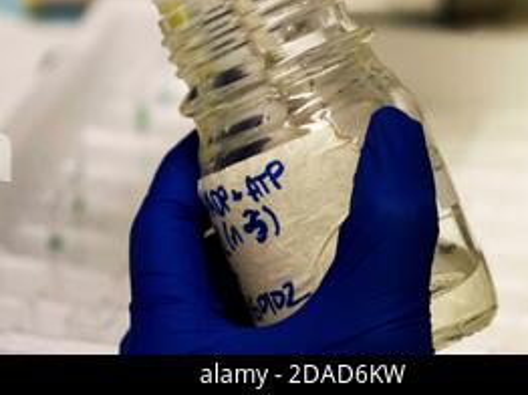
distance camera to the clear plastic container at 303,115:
47 cm.
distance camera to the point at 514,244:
58 cm.
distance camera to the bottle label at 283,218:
46 cm.
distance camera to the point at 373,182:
45 cm.
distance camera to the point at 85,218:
62 cm.
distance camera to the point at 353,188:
46 cm.
